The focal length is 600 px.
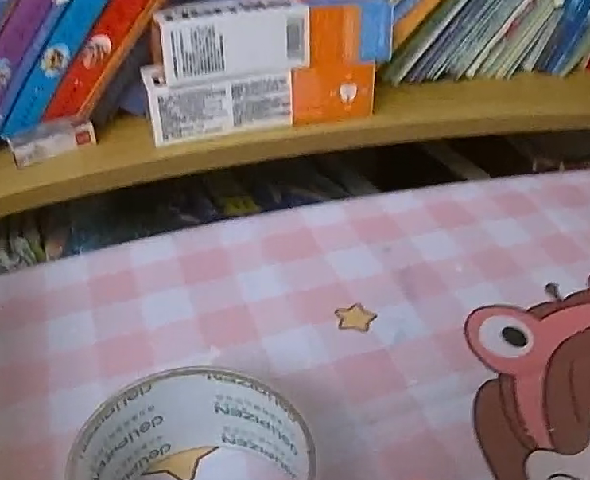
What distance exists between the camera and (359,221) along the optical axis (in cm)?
36.3

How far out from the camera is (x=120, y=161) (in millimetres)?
352

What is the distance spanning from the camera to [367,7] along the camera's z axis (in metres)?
0.35

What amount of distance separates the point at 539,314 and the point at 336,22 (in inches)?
8.24

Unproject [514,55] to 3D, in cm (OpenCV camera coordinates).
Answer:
(18.5, -16.6, 47.1)

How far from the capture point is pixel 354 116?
39.2cm

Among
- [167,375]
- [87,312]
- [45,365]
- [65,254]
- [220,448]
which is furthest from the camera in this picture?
[65,254]

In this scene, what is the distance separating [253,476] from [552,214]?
0.892 ft

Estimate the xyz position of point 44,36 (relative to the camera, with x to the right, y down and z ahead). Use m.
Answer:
(-0.160, -0.140, 0.349)

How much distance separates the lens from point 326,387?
10.05 inches

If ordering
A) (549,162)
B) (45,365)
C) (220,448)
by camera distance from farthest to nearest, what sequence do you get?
1. (549,162)
2. (45,365)
3. (220,448)

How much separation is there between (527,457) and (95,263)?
25.4 centimetres

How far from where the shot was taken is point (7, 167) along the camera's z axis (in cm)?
35.9

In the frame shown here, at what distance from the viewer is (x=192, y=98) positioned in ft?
1.15

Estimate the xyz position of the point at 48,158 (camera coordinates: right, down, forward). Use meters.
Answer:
(-0.157, -0.058, 0.360)

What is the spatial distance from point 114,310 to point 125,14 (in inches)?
7.82

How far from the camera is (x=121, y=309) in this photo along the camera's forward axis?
0.983 feet

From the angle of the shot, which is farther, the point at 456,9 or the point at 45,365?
the point at 456,9

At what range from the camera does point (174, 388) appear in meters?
0.21

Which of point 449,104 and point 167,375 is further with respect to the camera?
point 449,104

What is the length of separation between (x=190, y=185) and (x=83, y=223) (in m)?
0.11

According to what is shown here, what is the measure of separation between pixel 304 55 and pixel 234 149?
7.3 centimetres

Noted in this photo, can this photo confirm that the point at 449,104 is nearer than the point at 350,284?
No
